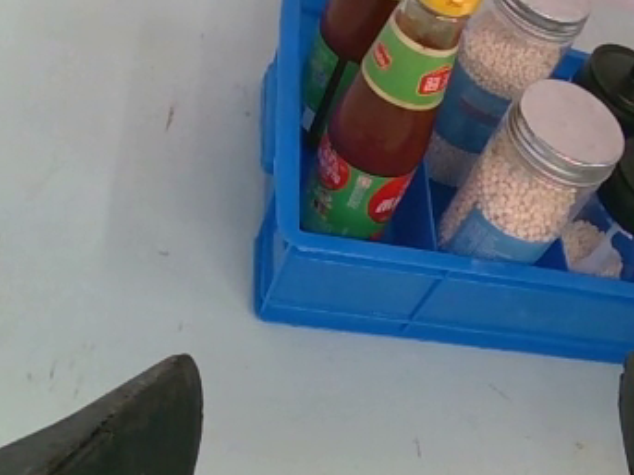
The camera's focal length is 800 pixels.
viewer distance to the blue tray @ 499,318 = 44.4 centimetres
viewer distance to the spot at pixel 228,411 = 40.7 centimetres
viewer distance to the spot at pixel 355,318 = 44.0 centimetres
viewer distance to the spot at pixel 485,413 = 44.8 centimetres
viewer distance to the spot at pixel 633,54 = 49.1 centimetres
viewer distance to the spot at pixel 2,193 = 44.5 centimetres
